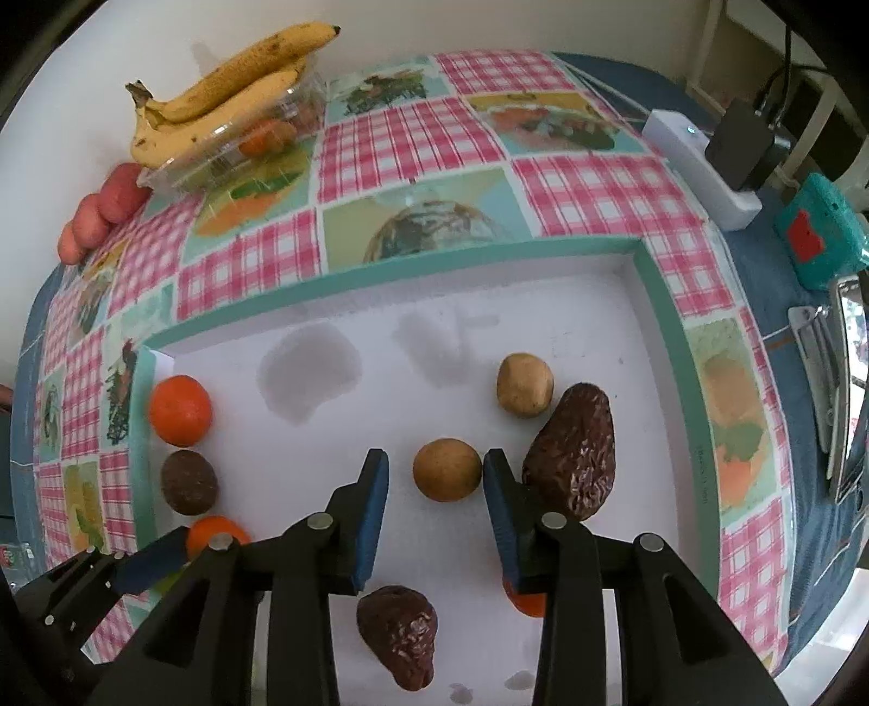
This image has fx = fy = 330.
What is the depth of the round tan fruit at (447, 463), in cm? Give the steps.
Physical span: about 2.5 cm
Edge pixels: (447, 438), (447, 502)
Apparent span = 502 - 438 = 64 px
Depth = focal length * physical span / apparent span = 330 * 2.5 / 64 = 12.9 cm
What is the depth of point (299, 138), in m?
0.216
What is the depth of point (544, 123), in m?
0.188
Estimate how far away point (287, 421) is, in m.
0.153
